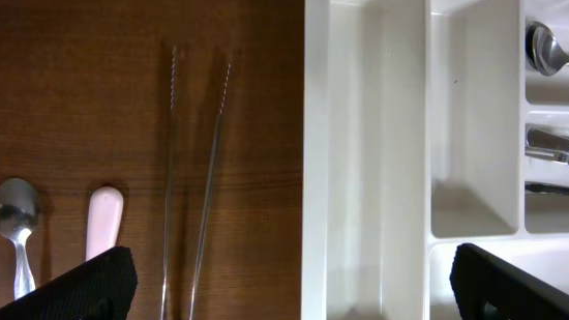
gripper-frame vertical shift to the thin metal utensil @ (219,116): Down: 2 cm.
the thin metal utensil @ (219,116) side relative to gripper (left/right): Left.
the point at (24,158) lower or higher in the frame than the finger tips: Higher.
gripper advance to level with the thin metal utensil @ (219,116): 17 cm.
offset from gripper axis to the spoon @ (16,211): Left: 19 cm, down: 7 cm.
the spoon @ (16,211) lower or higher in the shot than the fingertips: Higher.
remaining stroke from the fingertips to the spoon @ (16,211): 11 cm.
